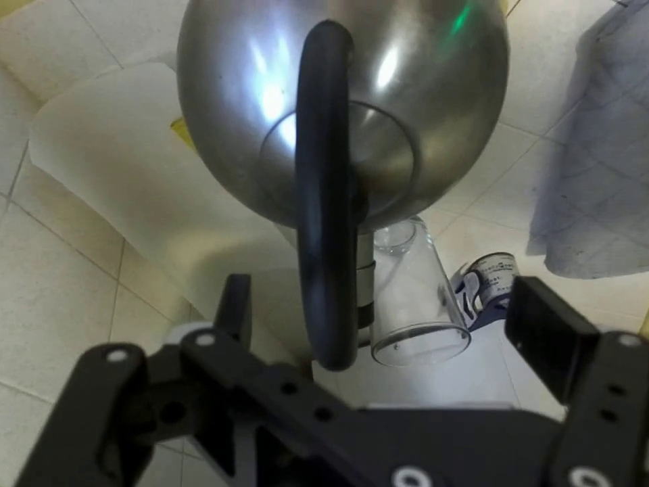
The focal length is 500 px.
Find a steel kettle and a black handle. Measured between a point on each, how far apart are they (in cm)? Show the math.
Steel kettle: at (341, 92), depth ≈ 16.1 cm
Black handle: at (326, 184), depth ≈ 15.1 cm
Difference in the image plane ≈ 3.2 cm
Depth difference = 16.1 − 15.1 = 1.0 cm
Total distance = √(difference in the image plane² + depth difference²) = √(3.2² + 1.0²) = 3.4 cm
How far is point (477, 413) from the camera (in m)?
0.095
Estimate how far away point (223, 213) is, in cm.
46.6
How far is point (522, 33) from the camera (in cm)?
34.2
